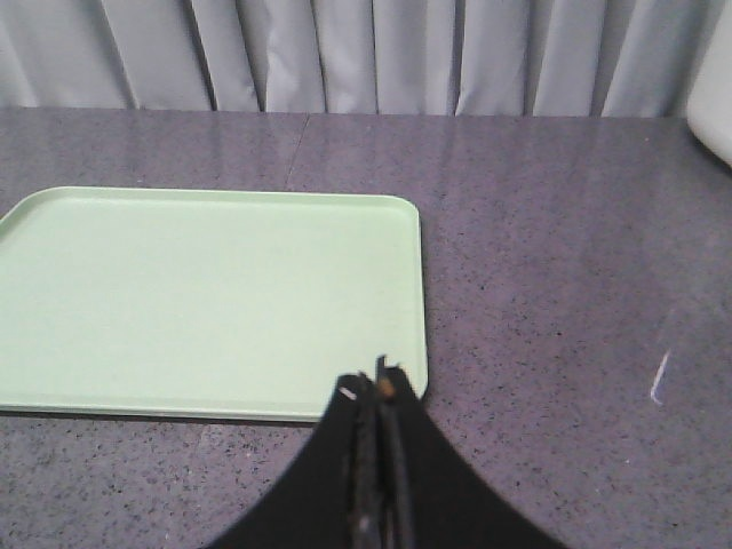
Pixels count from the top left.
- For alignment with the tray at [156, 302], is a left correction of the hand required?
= Yep
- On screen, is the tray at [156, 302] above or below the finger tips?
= Above
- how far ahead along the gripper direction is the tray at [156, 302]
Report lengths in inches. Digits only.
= 11.6
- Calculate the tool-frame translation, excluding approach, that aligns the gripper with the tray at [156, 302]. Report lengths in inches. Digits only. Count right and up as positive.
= -6.4, -4.3
